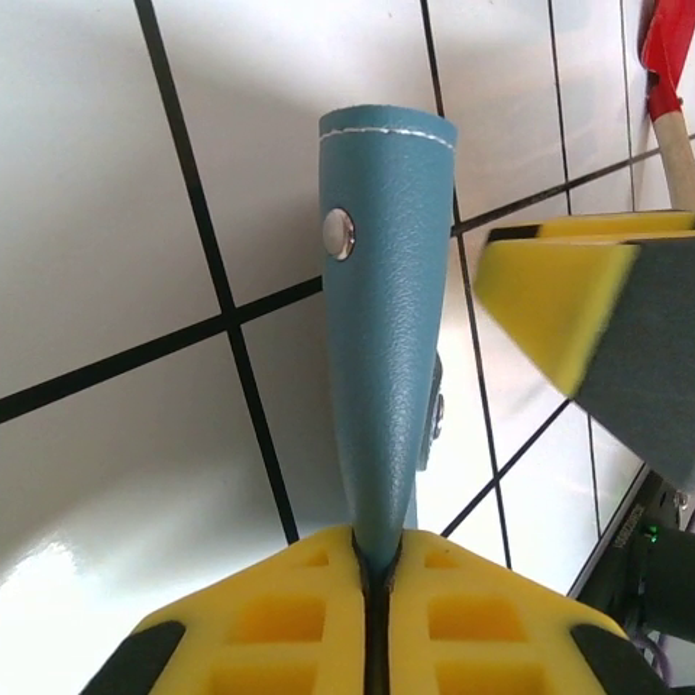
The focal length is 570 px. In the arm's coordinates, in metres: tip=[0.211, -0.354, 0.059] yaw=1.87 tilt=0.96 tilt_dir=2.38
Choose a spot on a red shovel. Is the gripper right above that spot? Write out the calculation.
Red shovel: at (672, 25)
Spot straight below the gripper: (199, 501)
Error right in the image: about 0.333 m
Error up in the image: about 0.227 m
Image right, in the arm's axes = (cos(yaw), sin(yaw)) = (cos(1.87), sin(1.87)) = (-0.295, 0.956)
Image up, in the arm's axes = (-sin(yaw), cos(yaw)) = (-0.956, -0.295)
Move = error right * image right + error up * image up = 0.333 * (-0.295, 0.956) + 0.227 * (-0.956, -0.295) = (-0.315, 0.251) m
Goal = tip + move = (0.211, -0.354) + (-0.315, 0.251) = (-0.104, -0.103) m
Length of the move = sqrt((-0.315)^2 + 0.251^2) = 0.403 m
Lined up (within 0.02 m)? 0.403 >= 0.02, so no
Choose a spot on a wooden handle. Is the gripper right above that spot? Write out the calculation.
Wooden handle: at (685, 184)
Spot straight below the gripper: (199, 501)
Error right in the image: about 0.309 m
Error up in the image: about 0.121 m
Image right, in the arm's axes = (cos(yaw), sin(yaw)) = (cos(1.87), sin(1.87)) = (-0.295, 0.956)
Image up, in the arm's axes = (-sin(yaw), cos(yaw)) = (-0.956, -0.295)
Move = error right * image right + error up * image up = 0.309 * (-0.295, 0.956) + 0.121 * (-0.956, -0.295) = (-0.207, 0.260) m
Goal = tip + move = (0.211, -0.354) + (-0.207, 0.260) = (0.004, -0.094) m
Length of the move = sqrt((-0.207)^2 + 0.260^2) = 0.332 m
Lined up (within 0.02 m)? 0.332 >= 0.02, so no
